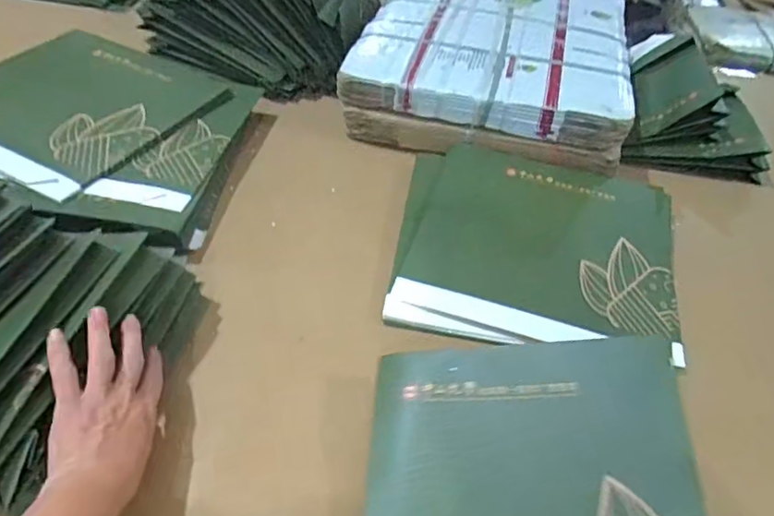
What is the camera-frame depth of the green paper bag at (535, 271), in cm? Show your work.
Edge pixels: (399, 235), (676, 282)
Real size parallel to the image plane ≈ 37.4 cm
Size in the image = √((676 - 399)² + (282 - 235)²) = 281 px
Focal length ≈ 550 px
Distance from the camera = focal length × real size / size in the image = 550 × 37.4 / 281 = 73.2 cm
